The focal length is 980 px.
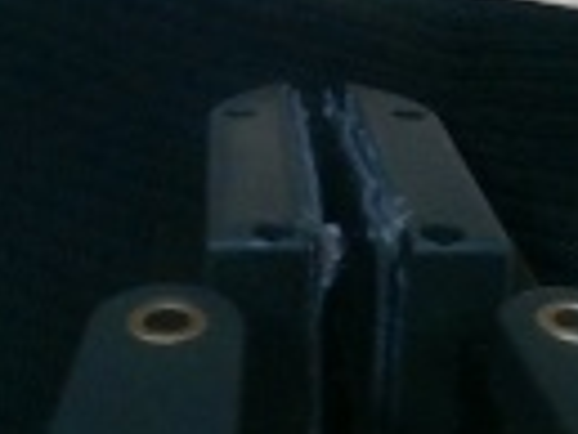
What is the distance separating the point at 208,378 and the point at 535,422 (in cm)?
2.2

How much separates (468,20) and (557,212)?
2.3 centimetres

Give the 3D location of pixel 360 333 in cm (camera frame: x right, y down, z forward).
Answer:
(0.6, 1.0, 8.5)

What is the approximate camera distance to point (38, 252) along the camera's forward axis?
0.10 metres

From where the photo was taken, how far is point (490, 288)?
77 mm

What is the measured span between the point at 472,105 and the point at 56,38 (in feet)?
0.15

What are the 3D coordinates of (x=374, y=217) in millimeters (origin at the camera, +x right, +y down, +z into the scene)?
(7, 0, 83)

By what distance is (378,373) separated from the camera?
8.2cm

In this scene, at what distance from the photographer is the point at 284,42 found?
104mm

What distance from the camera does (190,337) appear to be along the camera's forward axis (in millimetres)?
70

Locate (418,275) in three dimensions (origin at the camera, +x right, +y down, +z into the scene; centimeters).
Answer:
(1.0, 0.4, 7.6)

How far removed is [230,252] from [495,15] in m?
0.05

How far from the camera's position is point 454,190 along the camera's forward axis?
0.08 metres

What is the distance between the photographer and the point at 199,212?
97mm

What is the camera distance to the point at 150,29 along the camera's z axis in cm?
10.5

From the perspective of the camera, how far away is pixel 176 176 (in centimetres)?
9.8
